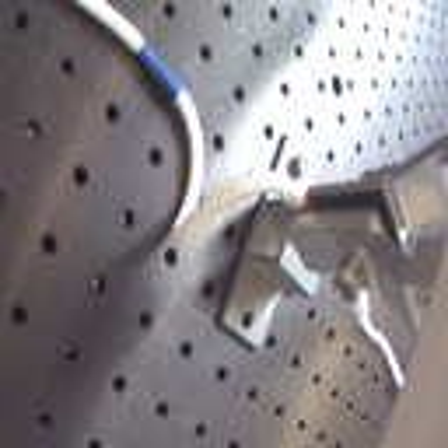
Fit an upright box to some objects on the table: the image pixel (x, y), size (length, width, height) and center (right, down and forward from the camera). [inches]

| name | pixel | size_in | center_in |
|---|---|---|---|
| metal bracket | [271, 267] | [2.1, 1.2, 1.1] | [1.0, 0.8, 7.2] |

